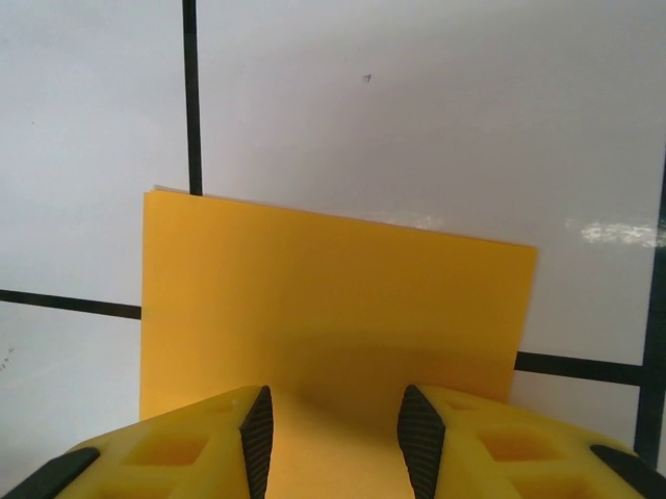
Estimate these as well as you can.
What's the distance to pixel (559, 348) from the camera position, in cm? 7.9 cm or so.
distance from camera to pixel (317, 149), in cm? I'd estimate 9.1 cm.
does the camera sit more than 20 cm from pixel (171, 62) Nope.
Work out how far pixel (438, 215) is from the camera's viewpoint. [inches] Depth: 3.3 in.
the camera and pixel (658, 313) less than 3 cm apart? Nope.
